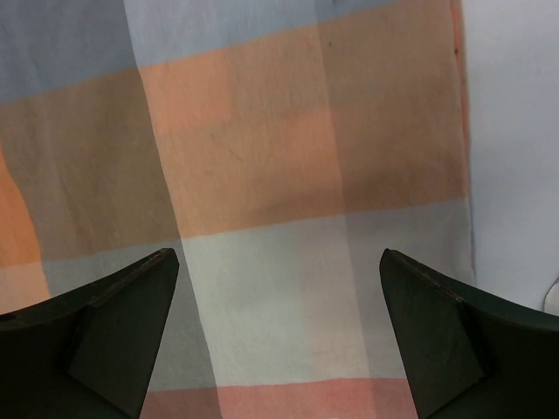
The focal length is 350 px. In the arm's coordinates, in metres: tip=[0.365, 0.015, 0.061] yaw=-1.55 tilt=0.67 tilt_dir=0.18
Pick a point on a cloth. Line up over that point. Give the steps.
Cloth: pixel (274, 140)
Going straight down, the gripper lands at: (290, 225)
Offset right in the picture ≈ -0.008 m
Offset up in the picture ≈ 0.049 m
Picture right, in the arm's axes = (cos(yaw), sin(yaw)) = (cos(-1.55), sin(-1.55)) = (0.021, -1.000)
Picture up, in the arm's axes = (-sin(yaw), cos(yaw)) = (1.000, 0.021)
Move = offset right × picture right + offset up × picture up = -0.008 × (0.021, -1.000) + 0.049 × (1.000, 0.021) = (0.049, 0.009) m
Target = tip + move = (0.365, 0.015) + (0.049, 0.009) = (0.414, 0.024) m
Length of the move = √(0.049² + 0.009²) = 0.050 m
Lined up before the move (within 0.02 m)? 0.050 ≥ 0.02, so no
